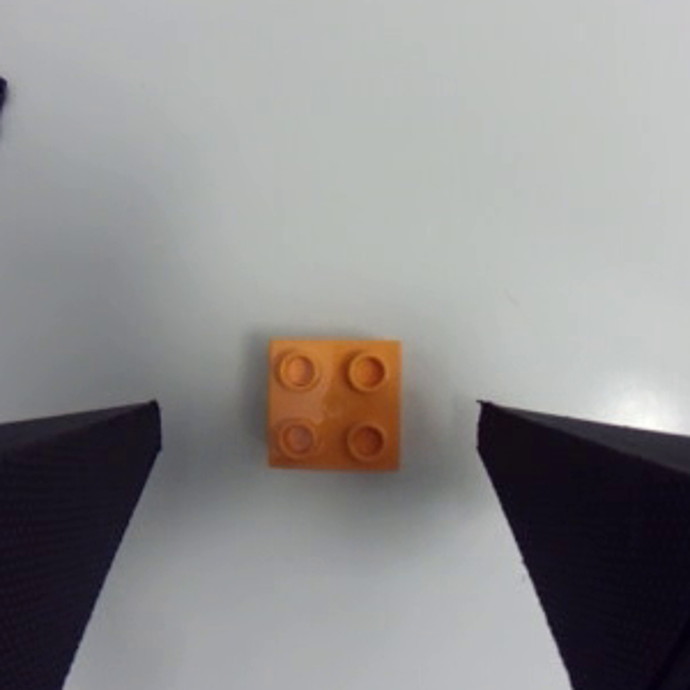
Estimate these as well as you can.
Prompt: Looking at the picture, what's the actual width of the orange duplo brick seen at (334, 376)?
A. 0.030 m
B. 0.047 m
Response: A.

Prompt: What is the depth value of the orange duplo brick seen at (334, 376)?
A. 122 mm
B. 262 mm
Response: A.

